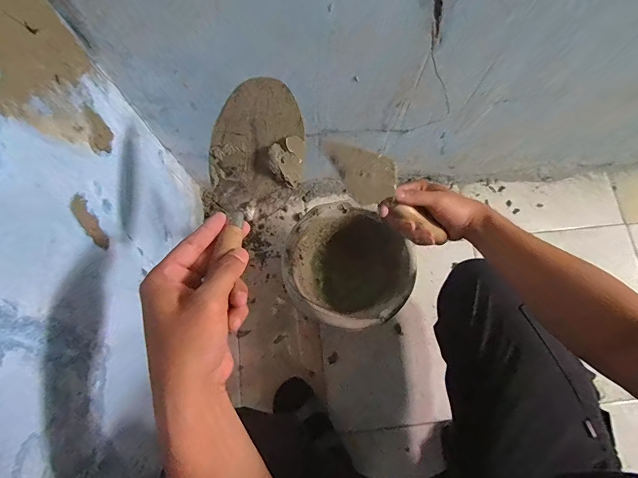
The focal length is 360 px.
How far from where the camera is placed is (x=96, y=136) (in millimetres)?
442

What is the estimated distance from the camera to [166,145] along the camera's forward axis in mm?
667

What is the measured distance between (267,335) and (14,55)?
65.4 cm

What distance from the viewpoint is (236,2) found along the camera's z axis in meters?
0.403

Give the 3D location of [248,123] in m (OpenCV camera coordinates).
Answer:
(-0.082, -0.133, 0.411)

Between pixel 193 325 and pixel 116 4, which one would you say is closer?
pixel 193 325

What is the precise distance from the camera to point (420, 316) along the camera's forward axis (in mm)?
847

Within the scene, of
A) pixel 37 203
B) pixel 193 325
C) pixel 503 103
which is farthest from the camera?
pixel 503 103

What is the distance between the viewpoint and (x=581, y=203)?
0.935 m

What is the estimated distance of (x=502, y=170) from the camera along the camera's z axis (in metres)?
0.924

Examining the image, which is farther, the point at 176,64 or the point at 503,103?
the point at 503,103

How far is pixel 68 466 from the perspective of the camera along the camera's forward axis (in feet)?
1.125

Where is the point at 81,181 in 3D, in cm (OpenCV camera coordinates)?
(-27.1, -6.5, 40.5)

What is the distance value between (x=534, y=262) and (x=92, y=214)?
54.7 centimetres

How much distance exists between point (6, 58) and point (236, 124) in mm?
206

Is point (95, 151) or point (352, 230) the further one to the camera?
point (352, 230)

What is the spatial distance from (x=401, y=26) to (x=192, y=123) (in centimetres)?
36.4

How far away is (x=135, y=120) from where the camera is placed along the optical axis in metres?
0.556

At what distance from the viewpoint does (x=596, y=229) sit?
0.919 m

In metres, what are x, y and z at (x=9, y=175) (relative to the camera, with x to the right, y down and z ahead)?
(-0.263, -0.054, 0.303)

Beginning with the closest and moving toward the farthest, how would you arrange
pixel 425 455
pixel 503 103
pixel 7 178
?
pixel 7 178, pixel 503 103, pixel 425 455

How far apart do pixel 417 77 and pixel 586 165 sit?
68.9 cm

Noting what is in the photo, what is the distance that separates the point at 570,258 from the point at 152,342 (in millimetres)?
480
